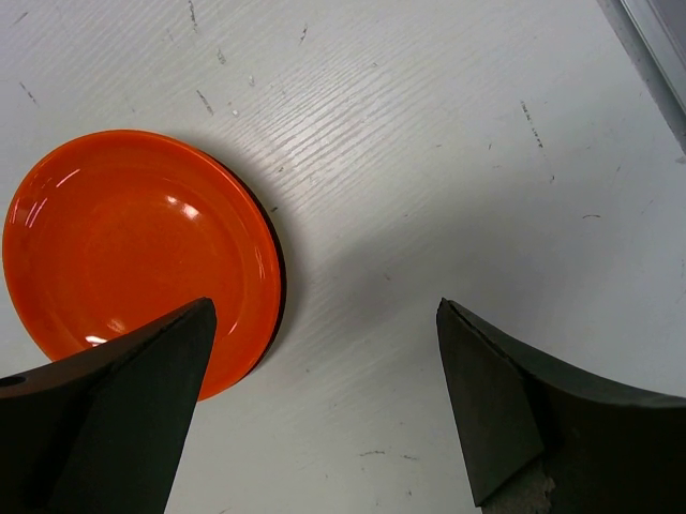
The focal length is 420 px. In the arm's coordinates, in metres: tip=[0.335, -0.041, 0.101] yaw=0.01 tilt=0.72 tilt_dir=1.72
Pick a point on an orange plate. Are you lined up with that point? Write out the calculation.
Orange plate: at (127, 225)
Going straight down, the gripper lands at: (350, 264)
Error right in the image ≈ -0.122 m
Error up in the image ≈ 0.021 m
Image right, in the arm's axes = (cos(yaw), sin(yaw)) = (cos(0.01), sin(0.01)) = (1.000, 0.010)
Image up, in the arm's axes = (-sin(yaw), cos(yaw)) = (-0.010, 1.000)
Move = error right · image right + error up · image up = -0.122 · (1.000, 0.010) + 0.021 · (-0.010, 1.000) = (-0.122, 0.020) m
Target = tip + move = (0.335, -0.041) + (-0.122, 0.020) = (0.213, -0.021) m
Distance to move = √((-0.122)² + 0.020²) = 0.124 m
Lined up (within 0.02 m)? 0.124 ≥ 0.02, so no
